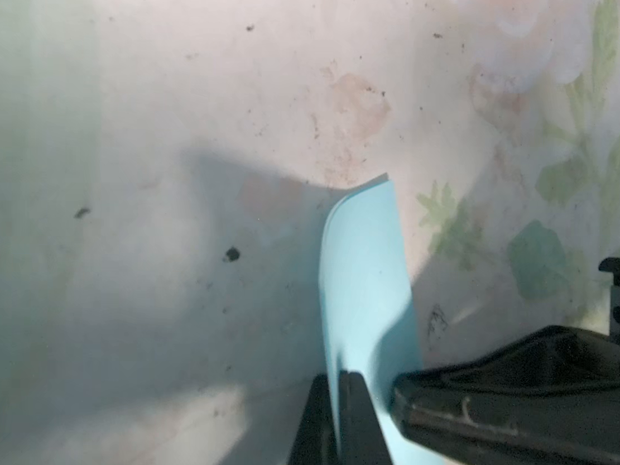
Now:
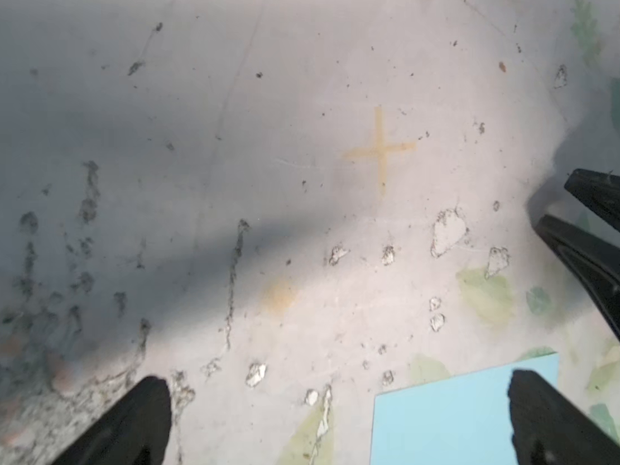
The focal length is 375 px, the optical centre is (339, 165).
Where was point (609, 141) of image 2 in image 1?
[525, 320]
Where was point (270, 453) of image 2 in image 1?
out of view
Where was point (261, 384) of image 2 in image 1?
out of view
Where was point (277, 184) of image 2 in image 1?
out of view
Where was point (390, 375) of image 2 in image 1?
out of view
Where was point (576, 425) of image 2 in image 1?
on the gripper
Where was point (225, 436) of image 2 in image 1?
out of view
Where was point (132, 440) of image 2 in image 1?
on the gripper
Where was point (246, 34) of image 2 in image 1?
out of view
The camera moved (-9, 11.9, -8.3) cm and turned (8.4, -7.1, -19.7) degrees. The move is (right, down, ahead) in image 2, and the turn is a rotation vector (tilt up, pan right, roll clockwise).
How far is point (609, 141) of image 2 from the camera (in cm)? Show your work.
In image 1: (525, 320)
Lens distortion: small, but non-square pixels can throw off triangulation
Depth by eye ≈ 21.6 cm
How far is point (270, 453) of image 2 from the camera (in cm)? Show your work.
In image 1: out of view, so can't triangulate
Depth by eye ≈ 13.5 cm
